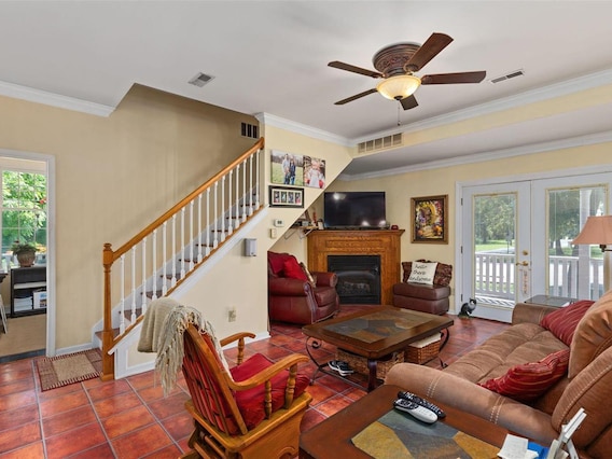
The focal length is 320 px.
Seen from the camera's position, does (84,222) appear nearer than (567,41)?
No

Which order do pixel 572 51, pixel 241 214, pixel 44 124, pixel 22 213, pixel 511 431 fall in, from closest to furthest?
pixel 511 431
pixel 572 51
pixel 44 124
pixel 241 214
pixel 22 213

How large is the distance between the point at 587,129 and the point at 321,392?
14.1 feet

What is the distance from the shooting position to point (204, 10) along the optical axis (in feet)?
7.00

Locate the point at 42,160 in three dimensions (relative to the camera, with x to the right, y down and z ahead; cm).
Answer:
(-288, -76, 343)

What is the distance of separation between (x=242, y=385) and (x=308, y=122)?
3.59 meters

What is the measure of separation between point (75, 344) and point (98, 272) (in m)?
0.84

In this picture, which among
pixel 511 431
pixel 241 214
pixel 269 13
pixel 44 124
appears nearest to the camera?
pixel 511 431

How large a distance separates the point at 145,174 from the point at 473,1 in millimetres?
3921

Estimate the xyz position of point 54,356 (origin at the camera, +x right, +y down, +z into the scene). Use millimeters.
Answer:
(-2771, 1394, 3455)

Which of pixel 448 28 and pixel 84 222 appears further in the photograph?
pixel 84 222

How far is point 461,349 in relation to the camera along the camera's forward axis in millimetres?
3760

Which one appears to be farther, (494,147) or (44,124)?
(494,147)

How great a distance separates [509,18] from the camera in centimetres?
225

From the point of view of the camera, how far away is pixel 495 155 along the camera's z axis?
16.1 feet

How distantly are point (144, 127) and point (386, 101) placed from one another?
3.08 metres

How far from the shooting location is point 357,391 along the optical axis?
9.23 ft

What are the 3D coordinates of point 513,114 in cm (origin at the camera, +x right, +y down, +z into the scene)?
(230, -128, 356)

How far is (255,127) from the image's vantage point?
5.26 metres

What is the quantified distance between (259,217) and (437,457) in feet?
11.0

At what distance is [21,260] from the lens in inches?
205

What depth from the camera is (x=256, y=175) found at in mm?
4304

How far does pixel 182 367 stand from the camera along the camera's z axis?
5.85 feet
